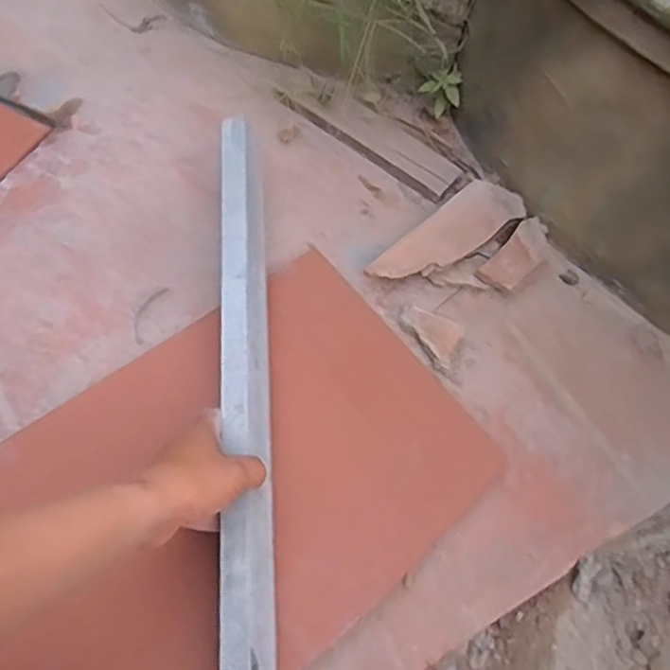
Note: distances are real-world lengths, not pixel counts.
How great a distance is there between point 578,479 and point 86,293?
1.812ft

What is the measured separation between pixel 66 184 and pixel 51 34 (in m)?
0.283

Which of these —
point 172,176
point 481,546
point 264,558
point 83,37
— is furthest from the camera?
point 83,37

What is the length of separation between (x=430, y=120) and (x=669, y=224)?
0.346 meters

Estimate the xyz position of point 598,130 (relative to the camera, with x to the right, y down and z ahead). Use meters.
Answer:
(0.267, -0.207, 0.632)

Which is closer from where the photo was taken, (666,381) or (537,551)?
(537,551)

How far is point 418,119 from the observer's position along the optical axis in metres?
0.836

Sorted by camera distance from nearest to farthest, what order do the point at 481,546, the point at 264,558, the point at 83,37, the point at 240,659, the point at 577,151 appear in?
the point at 240,659 < the point at 264,558 < the point at 481,546 < the point at 577,151 < the point at 83,37

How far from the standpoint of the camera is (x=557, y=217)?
736 mm

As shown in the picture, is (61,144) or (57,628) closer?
(57,628)

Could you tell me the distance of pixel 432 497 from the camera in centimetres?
59.6

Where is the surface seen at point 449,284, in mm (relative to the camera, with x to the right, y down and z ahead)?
(131, -58, 713)

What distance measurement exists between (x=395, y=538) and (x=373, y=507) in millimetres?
35

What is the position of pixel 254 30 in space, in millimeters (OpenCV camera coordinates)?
(-103, -388, 797)

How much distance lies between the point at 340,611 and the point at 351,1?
0.625 meters

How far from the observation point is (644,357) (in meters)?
0.715

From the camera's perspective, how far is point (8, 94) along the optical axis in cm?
79.1

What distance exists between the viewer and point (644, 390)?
0.695m

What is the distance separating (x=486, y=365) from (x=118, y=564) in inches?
16.38

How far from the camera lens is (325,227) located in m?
0.744

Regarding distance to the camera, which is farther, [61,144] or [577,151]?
[61,144]

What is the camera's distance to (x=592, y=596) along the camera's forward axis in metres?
0.623

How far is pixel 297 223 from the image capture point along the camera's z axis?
2.425 ft
